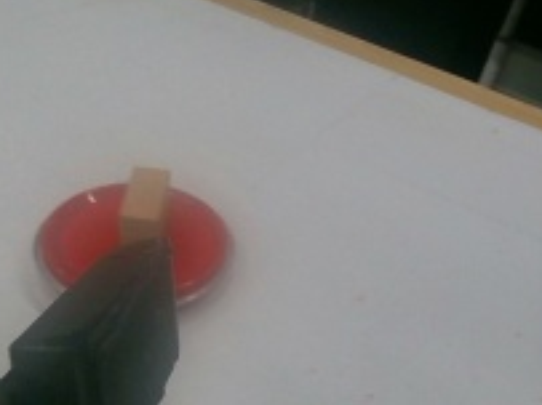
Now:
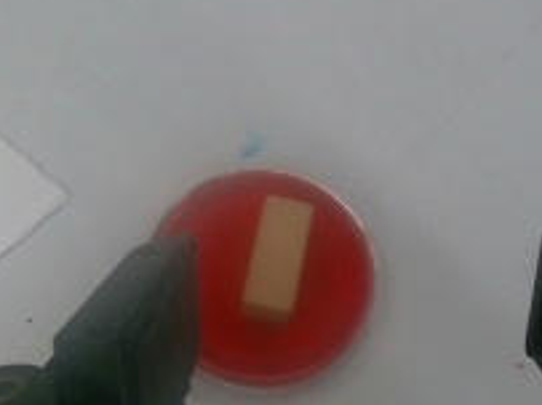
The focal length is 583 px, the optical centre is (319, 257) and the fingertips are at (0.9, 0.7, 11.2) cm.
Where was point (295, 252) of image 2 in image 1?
[157, 194]
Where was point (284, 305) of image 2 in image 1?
[150, 216]
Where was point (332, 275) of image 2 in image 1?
[193, 227]
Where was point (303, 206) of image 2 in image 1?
[161, 165]
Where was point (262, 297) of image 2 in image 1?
[131, 212]
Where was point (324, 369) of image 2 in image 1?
[196, 292]
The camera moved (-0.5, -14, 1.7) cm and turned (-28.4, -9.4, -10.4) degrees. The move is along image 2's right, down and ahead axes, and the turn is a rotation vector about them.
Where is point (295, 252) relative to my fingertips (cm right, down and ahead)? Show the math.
Same point in image 1: (157, 194)
Lens distortion: small
Corrected for the turn = (157, 194) rotated by (28.4, 9.4, 10.4) degrees = (281, -163)
Disparity in y = -163 - 252 = -415 px
Pixels from centre = -163 - 257 = -420 px
Depth = (focal length × move down - pixels from centre × move ahead) / disparity = (583 × (-14) - (-420) × 1.7) / (-415) = (-8162 - (-714)) / (-415) = -7448 / (-415) = 17.9 cm
Right of the camera = (x - centre x) × depth / focal length = (295 - 319) × 17.9 / 583 = -0.7 cm
Down from the camera = (y - centre y) × depth / focal length = (252 - 257) × 17.9 / 583 = -0.2 cm
From the fingertips = (right, down, depth) - fingertips = (-0.7, -0.2, 17.9) - (0.9, 0.7, 11.2) = (-1.6, -0.9, 6.7) cm
Between the fingers? no
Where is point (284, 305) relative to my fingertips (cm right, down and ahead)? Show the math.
Same point in image 1: (150, 216)
Lens distortion: small
Corrected for the turn = (150, 216) rotated by (28.4, 9.4, 10.4) degrees = (270, -133)
Disparity in y = -133 - 305 = -438 px
Pixels from centre = -133 - 257 = -390 px
Depth = (focal length × move down - pixels from centre × move ahead) / disparity = (583 × (-14) - (-390) × 1.7) / (-438) = (-8162 - (-663)) / (-438) = -7499 / (-438) = 17.1 cm
Right of the camera = (x - centre x) × depth / focal length = (284 - 319) × 17.1 / 583 = -1.0 cm
Down from the camera = (y - centre y) × depth / focal length = (305 - 257) × 17.1 / 583 = 1.4 cm
From the fingertips = (right, down, depth) - fingertips = (-1.0, 1.4, 17.1) - (0.9, 0.7, 11.2) = (-1.9, 0.7, 5.9) cm
Between the fingers? no
